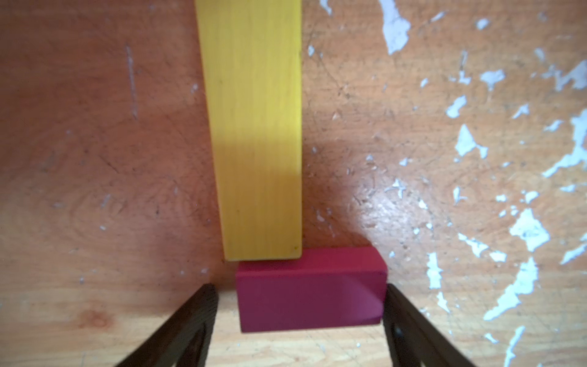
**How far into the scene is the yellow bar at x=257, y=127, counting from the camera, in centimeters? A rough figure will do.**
7 cm

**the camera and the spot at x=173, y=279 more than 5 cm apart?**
yes

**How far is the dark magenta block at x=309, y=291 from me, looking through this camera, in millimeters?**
80 mm

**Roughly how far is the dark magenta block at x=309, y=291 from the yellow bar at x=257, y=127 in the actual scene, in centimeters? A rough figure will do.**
6 cm

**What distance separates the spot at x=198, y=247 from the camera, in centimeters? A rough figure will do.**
9 cm

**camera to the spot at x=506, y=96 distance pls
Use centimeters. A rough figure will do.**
8 cm

